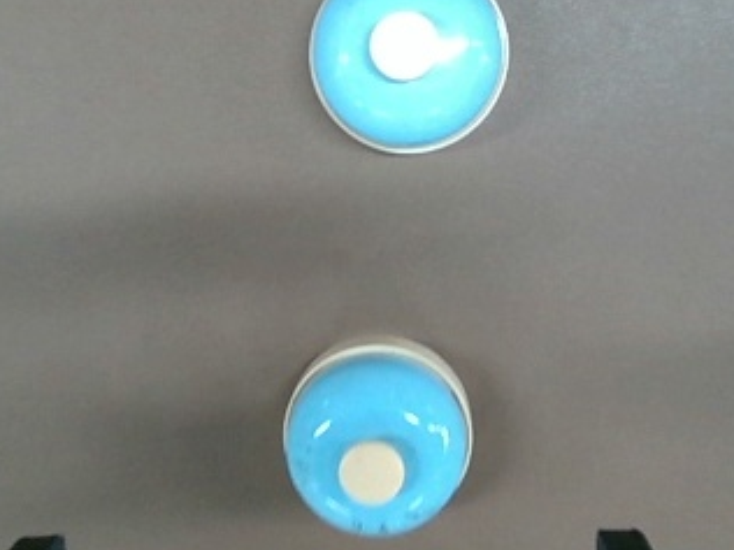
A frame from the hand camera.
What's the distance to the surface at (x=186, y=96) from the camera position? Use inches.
Approximately 11.9 inches.
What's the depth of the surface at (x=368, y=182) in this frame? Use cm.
Approximately 30.2 centimeters.
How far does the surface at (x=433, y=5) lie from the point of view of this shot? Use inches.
Approximately 10.1 inches.
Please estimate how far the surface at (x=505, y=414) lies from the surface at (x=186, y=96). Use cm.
Approximately 15.4 centimeters.
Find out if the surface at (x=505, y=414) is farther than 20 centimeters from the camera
Yes.
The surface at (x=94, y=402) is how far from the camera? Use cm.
Approximately 32.4 centimeters.
